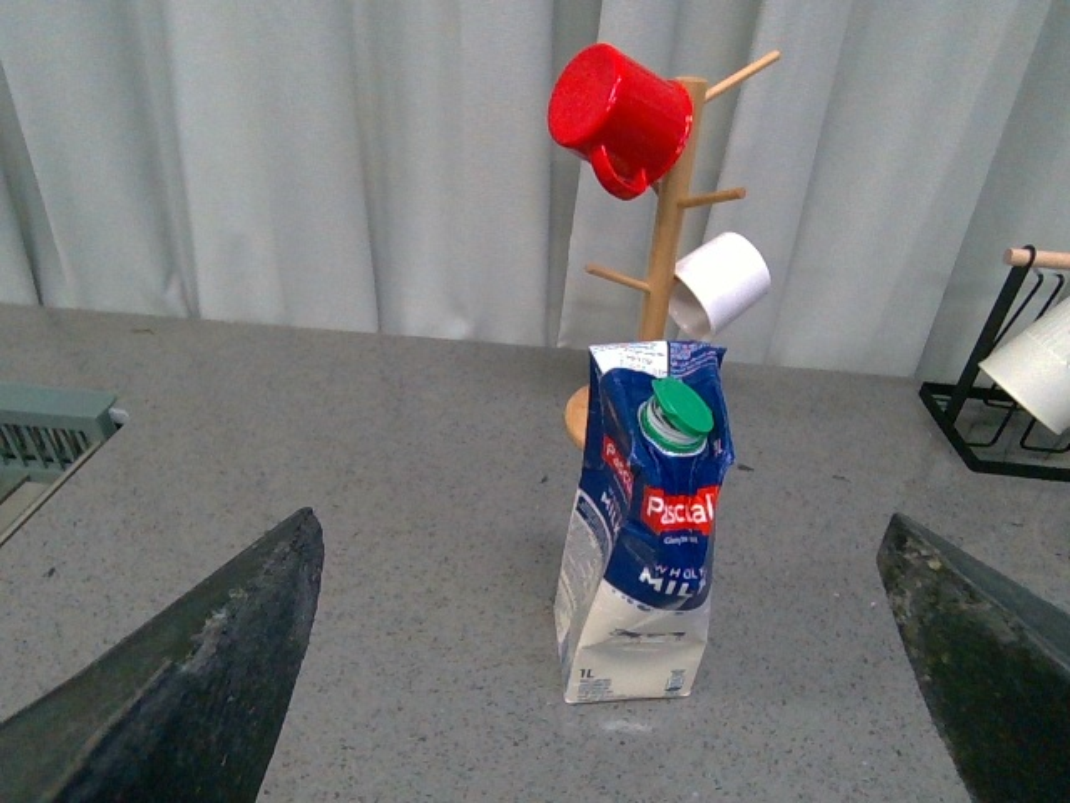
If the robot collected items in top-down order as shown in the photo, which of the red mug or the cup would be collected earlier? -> the red mug
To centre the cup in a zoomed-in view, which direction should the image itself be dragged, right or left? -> left
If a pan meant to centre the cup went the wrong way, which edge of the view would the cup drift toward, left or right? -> right
